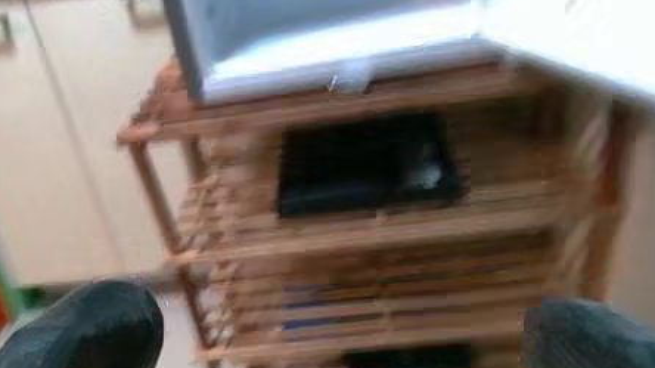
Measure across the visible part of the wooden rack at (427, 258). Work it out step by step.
Actual span ≈ 58.3 cm
Endpoints: (172, 261), (606, 257)
Apparent span = √((606 − 172)² + (261 − 257)²) = 434 px
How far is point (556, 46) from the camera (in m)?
0.482
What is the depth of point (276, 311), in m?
0.996
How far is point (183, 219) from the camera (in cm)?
91.3
